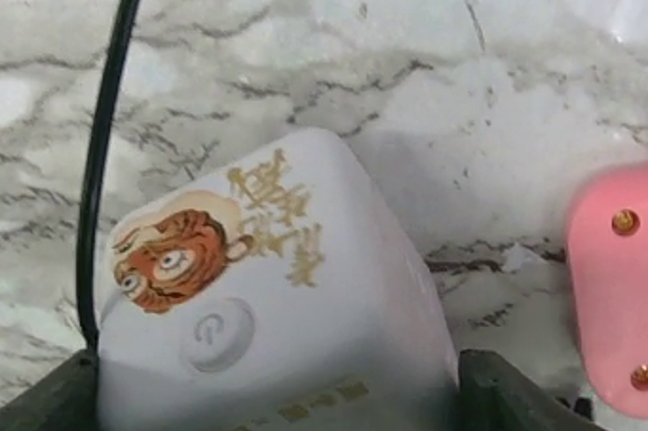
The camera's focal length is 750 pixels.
how wide would u say the round button is
A rough figure will do. Answer in a sentence. A gripper closing on the round button needs an opening of about 13 mm.
Report the depth value at the round button. A rough figure will do. Answer in a sentence. The round button appears at a camera distance of 120 mm.
